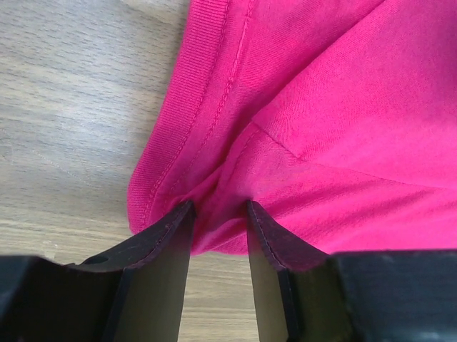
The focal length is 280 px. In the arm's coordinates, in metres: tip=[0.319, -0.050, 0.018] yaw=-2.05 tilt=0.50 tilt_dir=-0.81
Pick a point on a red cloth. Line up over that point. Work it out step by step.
Red cloth: pixel (310, 108)
Where the gripper would land: (219, 205)
Offset right in the picture ≈ 0.039 m
Offset up in the picture ≈ 0.052 m
Picture right, in the arm's axes = (cos(yaw), sin(yaw)) = (cos(-2.05), sin(-2.05)) = (-0.461, -0.887)
Picture up, in the arm's axes = (-sin(yaw), cos(yaw)) = (0.887, -0.461)
Move = offset right × picture right + offset up × picture up = 0.039 × (-0.461, -0.887) + 0.052 × (0.887, -0.461) = (0.028, -0.059) m
New position = tip + move = (0.319, -0.050) + (0.028, -0.059) = (0.347, -0.109) m
Distance to move = √(0.028² + (-0.059)²) = 0.065 m
Lined up already (within 0.02 m)? 0.065 ≥ 0.02, so no
